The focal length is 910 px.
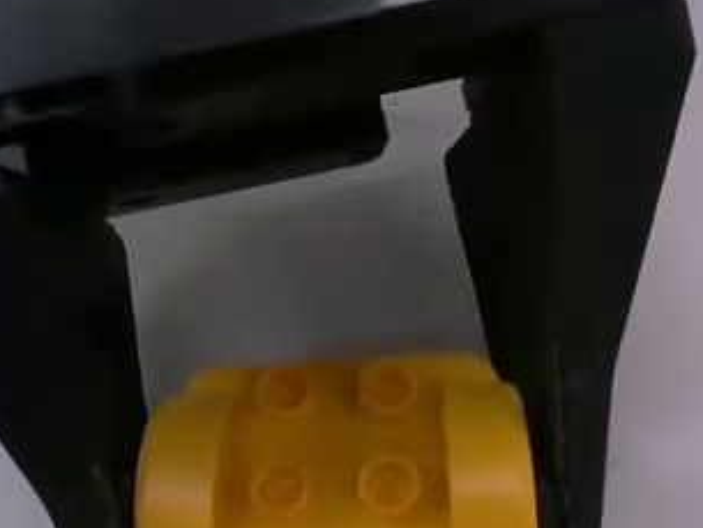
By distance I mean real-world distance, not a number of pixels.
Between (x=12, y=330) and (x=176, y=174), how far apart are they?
0.114 feet

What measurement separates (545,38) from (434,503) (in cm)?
5.5

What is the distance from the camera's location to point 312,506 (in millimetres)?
110

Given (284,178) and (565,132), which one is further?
(284,178)

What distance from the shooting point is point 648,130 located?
0.10 meters

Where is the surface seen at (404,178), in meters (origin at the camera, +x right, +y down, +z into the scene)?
(0.011, -0.017, 0.193)

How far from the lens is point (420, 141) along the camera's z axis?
0.650 feet

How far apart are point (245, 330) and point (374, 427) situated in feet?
0.21

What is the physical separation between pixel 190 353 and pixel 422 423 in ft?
0.23

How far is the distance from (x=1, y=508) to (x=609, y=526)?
0.10 m

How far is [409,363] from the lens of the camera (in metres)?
0.12

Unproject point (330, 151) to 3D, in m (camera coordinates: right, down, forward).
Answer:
(-0.003, -0.016, 0.131)

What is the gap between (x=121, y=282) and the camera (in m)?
0.13

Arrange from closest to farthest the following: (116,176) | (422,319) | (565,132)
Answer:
(565,132), (116,176), (422,319)

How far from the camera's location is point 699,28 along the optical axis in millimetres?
209

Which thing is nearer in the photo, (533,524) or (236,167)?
(533,524)

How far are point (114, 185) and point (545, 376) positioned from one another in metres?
0.06

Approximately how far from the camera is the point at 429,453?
11.2 cm

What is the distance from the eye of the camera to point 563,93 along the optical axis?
96 mm

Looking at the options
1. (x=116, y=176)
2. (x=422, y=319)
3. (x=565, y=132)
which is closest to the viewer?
(x=565, y=132)

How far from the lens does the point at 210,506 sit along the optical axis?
106 millimetres

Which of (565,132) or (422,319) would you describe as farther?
(422,319)

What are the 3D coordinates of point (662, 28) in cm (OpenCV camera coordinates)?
(3.0, -2.3, 9.1)
